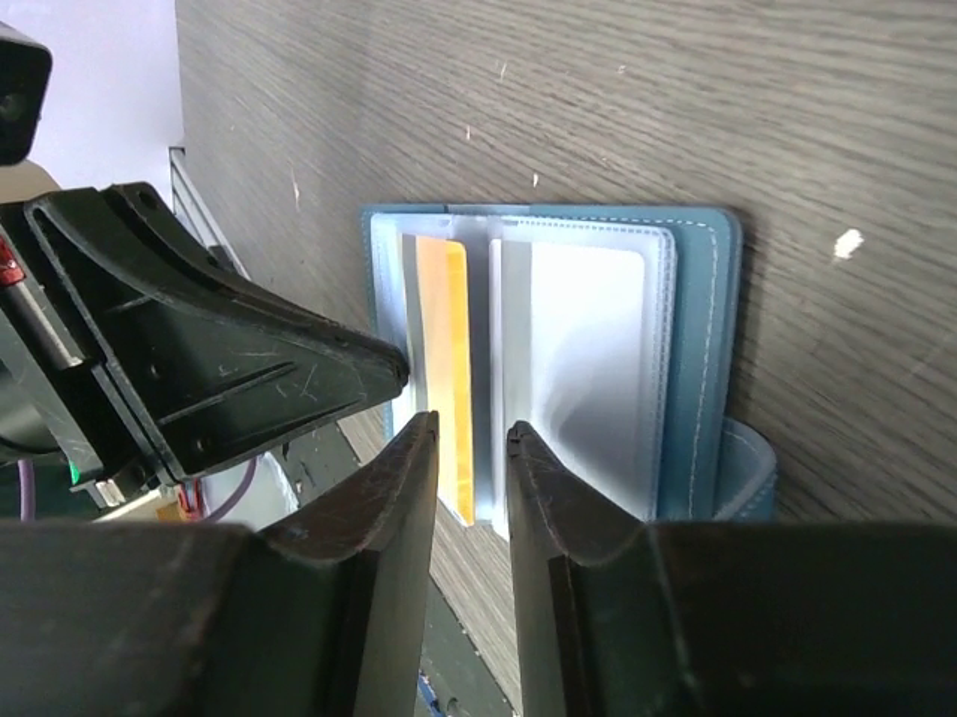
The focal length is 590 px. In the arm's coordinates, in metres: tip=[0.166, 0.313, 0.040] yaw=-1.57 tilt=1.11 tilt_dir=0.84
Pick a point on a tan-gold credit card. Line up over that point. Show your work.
Tan-gold credit card: pixel (440, 260)
Where the gripper would land: (551, 410)
Error right in the picture ≈ -0.031 m
Error up in the picture ≈ 0.041 m
Picture right, in the arm's axes = (cos(yaw), sin(yaw)) = (cos(-1.57), sin(-1.57)) = (0.001, -1.000)
Picture up, in the arm's axes = (-sin(yaw), cos(yaw)) = (1.000, 0.001)
Move = error right · picture right + error up · picture up = -0.031 · (0.001, -1.000) + 0.041 · (1.000, 0.001) = (0.041, 0.031) m
New position = tip + move = (0.166, 0.313) + (0.041, 0.031) = (0.207, 0.344) m
Length of the move = √(0.041² + 0.031²) = 0.051 m
Lined up to begin with (within 0.02 m)? 0.051 ≥ 0.02, so no
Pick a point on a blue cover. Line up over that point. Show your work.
Blue cover: pixel (703, 486)
Where the gripper would land: (551, 410)
Error right in the picture ≈ 0.052 m
Error up in the picture ≈ 0.000 m
Picture right, in the arm's axes = (cos(yaw), sin(yaw)) = (cos(-1.57), sin(-1.57)) = (0.001, -1.000)
Picture up, in the arm's axes = (-sin(yaw), cos(yaw)) = (1.000, 0.001)
Move = error right · picture right + error up · picture up = 0.052 · (0.001, -1.000) + 0.000 · (1.000, 0.001) = (0.000, -0.052) m
New position = tip + move = (0.166, 0.313) + (0.000, -0.052) = (0.166, 0.261) m
Length of the move = √(0.000² + (-0.052)²) = 0.052 m
Lined up to begin with (within 0.02 m)? 0.052 ≥ 0.02, so no
